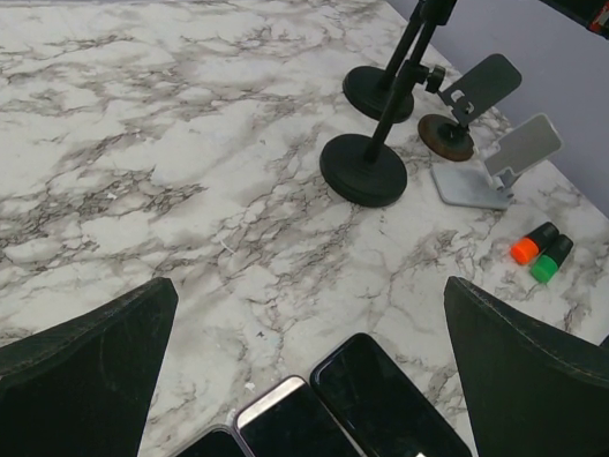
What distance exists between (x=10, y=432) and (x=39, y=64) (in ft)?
1.798

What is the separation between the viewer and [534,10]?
2.318 ft

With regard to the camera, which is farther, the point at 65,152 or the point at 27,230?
the point at 65,152

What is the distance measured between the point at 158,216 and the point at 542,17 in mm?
667

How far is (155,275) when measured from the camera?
0.409 metres

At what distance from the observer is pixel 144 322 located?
0.416 ft

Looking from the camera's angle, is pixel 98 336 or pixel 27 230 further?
pixel 27 230

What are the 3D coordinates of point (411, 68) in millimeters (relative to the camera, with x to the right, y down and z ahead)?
(111, -166, 463)

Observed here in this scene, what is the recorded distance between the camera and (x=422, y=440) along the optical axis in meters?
0.379

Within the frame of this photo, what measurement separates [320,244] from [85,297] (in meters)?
0.226

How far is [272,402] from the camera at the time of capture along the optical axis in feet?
1.207

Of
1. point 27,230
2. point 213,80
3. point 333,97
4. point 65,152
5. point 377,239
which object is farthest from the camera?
point 333,97

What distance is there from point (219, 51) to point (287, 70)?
3.80 inches

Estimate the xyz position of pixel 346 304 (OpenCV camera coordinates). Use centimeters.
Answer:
(4.2, 7.5, 45.0)

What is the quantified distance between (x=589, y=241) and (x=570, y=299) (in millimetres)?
136

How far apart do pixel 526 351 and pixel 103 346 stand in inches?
3.59

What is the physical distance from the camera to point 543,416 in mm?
80

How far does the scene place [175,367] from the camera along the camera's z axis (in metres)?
0.368

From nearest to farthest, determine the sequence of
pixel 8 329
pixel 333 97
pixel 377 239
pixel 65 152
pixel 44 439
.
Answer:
pixel 44 439 → pixel 8 329 → pixel 65 152 → pixel 377 239 → pixel 333 97

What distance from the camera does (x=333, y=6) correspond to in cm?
80.8

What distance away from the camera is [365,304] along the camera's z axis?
45.6cm

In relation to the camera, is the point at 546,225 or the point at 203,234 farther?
the point at 546,225

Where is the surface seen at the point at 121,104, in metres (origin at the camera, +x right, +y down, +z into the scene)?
(-0.204, -0.139, 0.516)
